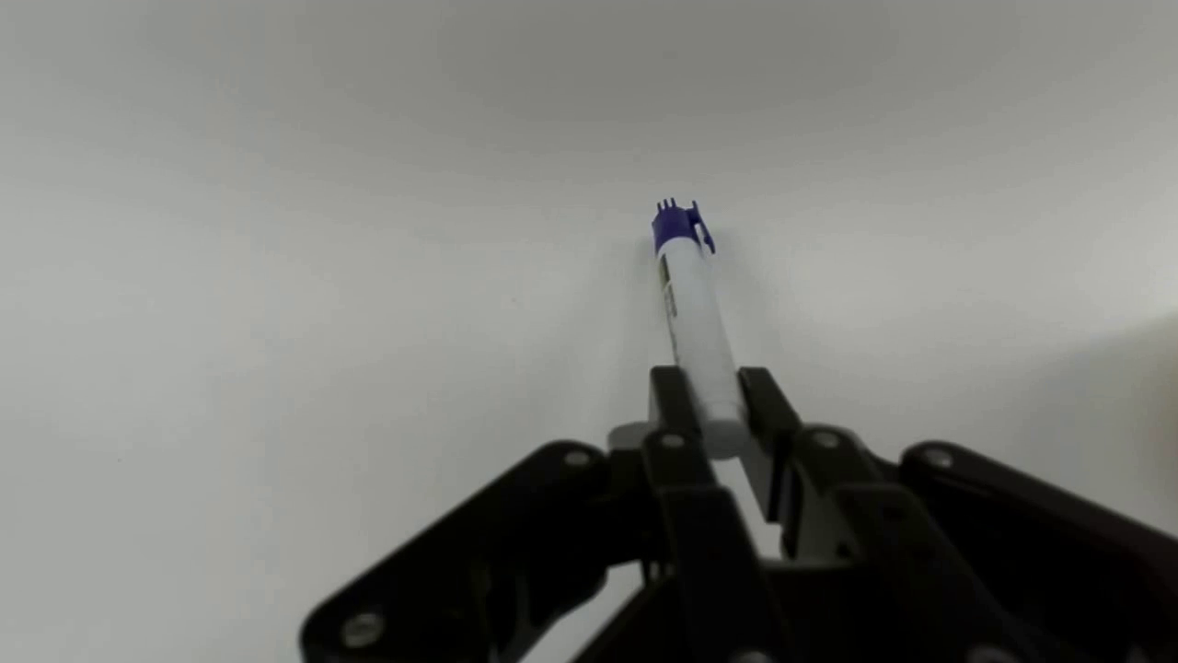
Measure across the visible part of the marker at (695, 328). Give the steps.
Physical size ≈ 1.4 cm
Endpoints: (670, 333), (722, 324)
Size in pixels = √((722 − 670)² + (333 − 324)²) = 53 px
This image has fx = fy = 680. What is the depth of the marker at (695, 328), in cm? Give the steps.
Depth = focal length × physical size ÷ size in pixels = 680 × 1.4 ÷ 53 = 18.0 cm
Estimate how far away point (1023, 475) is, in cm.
11.7
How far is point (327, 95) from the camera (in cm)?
30.5
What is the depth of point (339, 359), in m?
0.271
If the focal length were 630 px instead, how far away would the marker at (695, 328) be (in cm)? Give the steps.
Depth = focal length × physical size ÷ size in pixels = 630 × 1.4 ÷ 53 = 16.6 cm
